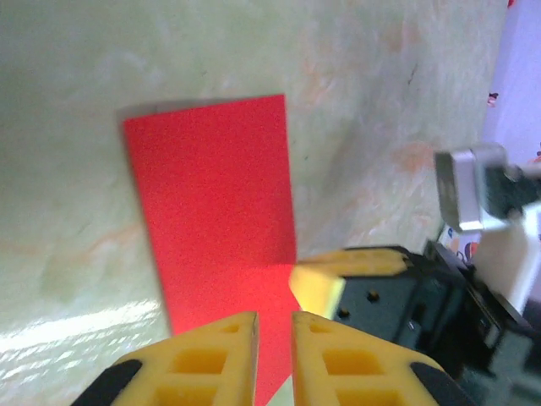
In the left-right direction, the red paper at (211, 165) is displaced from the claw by 1.2 inches to the left.
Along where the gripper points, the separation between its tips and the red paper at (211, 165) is 3.1 inches.
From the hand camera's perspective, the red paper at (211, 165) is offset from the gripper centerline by 0.4 inches up.
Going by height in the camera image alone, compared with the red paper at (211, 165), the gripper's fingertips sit lower.
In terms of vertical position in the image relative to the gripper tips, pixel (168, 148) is further up.
